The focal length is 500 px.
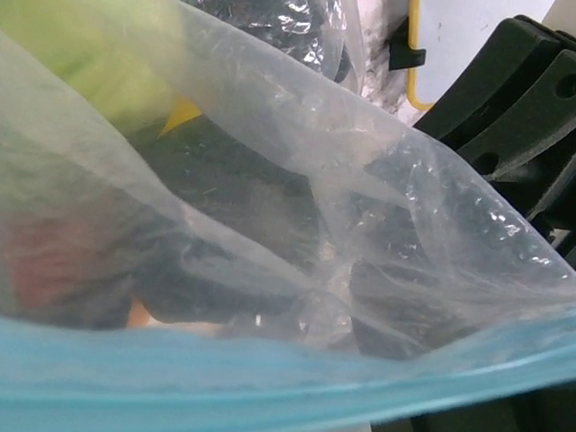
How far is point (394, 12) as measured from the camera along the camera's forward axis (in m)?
0.420

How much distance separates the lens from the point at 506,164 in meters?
0.158

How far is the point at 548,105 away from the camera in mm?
156

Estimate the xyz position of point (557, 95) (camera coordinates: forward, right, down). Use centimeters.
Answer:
(15.5, 8.3, -3.7)

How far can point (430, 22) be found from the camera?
400 millimetres

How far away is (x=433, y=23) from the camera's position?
1.318ft

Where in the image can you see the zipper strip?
[117, 377]

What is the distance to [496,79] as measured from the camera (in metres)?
0.170

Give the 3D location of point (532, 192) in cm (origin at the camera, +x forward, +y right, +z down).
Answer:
(16.8, 8.1, -0.8)

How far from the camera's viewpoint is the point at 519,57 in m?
0.167

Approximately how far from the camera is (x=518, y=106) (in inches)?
6.38

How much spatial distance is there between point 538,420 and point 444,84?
16.80 inches
